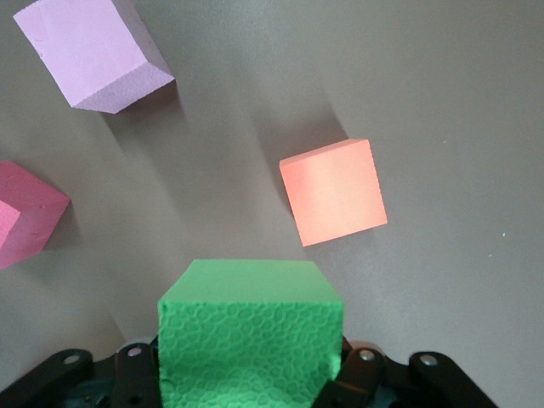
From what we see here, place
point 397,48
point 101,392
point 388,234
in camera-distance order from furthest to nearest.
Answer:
point 388,234 > point 397,48 > point 101,392

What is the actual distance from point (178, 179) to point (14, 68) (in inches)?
6.20

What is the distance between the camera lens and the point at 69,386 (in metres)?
0.100

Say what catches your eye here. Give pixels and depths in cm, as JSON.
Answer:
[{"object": "green block", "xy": [249, 331], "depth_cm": 10.3}]

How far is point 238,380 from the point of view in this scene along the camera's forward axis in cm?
10.4

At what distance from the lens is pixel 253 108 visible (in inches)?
10.67

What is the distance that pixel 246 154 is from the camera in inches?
10.97

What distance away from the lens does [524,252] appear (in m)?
0.293

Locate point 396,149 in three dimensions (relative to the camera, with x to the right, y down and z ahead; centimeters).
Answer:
(10.3, -4.9, 27.7)

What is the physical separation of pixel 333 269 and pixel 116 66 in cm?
23.1

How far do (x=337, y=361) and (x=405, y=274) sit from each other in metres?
0.215

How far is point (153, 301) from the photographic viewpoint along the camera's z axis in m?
0.306

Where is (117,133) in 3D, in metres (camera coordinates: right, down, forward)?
(-0.132, -0.062, 0.276)

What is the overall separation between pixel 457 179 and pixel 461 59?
0.097m

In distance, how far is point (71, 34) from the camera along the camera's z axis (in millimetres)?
206

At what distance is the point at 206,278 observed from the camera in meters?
0.127

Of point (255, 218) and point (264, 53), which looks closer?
point (264, 53)

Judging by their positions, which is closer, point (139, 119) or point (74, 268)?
point (139, 119)
